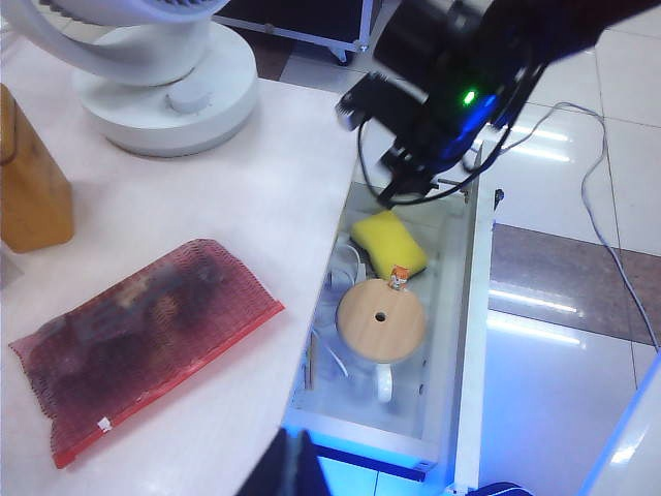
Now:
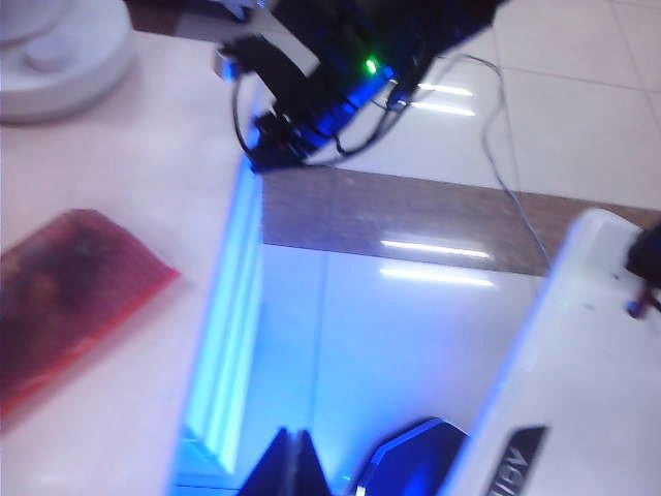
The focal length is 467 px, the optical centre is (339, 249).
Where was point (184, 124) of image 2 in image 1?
[297, 165]
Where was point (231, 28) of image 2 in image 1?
[334, 70]
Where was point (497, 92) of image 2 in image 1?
[599, 142]
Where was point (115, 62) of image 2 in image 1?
[242, 107]
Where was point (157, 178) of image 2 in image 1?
[269, 214]
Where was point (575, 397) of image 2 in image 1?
out of view
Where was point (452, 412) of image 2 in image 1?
[533, 480]
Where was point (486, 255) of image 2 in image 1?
[580, 313]
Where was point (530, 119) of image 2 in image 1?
[635, 172]
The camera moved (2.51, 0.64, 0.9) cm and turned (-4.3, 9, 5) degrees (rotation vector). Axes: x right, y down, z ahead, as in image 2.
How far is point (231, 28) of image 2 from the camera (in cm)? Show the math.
Match in image 1: (334, 70)
Lens distortion: small
Corrected for the turn = (334, 70) rotated by (4.3, -9, -5) degrees = (240, 29)
Shift in x = 240 - 231 = 9 px, too small to triangulate
Estimated depth ~ 177.2 cm
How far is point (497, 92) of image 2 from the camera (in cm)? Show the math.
Match in image 1: (599, 142)
Lens distortion: small
Corrected for the turn = (599, 142) rotated by (4.3, -9, -5) degrees = (503, 95)
Shift in x = 503 - 497 = 6 px, too small to triangulate
Estimated depth ~ 177.7 cm
